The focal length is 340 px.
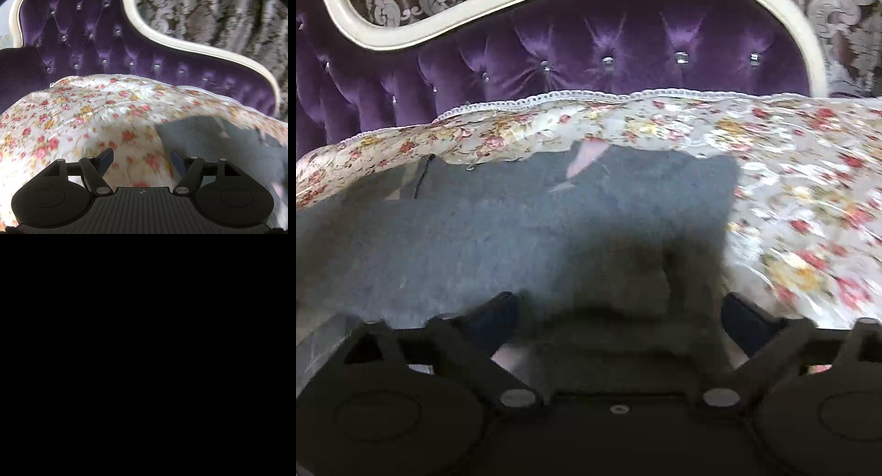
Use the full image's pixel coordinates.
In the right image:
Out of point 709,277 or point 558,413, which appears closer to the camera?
point 558,413

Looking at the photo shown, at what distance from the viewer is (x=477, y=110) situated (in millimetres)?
436

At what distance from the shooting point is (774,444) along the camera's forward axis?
0.134 feet

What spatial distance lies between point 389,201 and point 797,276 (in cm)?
31.6

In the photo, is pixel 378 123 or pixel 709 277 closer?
pixel 709 277

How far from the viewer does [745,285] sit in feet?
0.530

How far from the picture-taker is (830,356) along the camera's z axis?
72mm

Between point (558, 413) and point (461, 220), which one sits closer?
point (558, 413)

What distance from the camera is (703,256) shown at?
167mm

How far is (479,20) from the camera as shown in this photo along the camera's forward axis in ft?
1.316

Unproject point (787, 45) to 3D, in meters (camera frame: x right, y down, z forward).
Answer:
(0.255, -0.250, 0.343)

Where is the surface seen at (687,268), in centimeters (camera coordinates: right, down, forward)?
(4.7, 1.5, 16.2)

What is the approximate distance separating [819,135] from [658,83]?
21.2 cm

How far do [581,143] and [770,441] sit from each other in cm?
27.4

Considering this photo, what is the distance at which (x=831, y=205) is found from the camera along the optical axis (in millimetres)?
193

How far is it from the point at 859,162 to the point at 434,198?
0.363 metres

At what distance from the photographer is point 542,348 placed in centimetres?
14.4
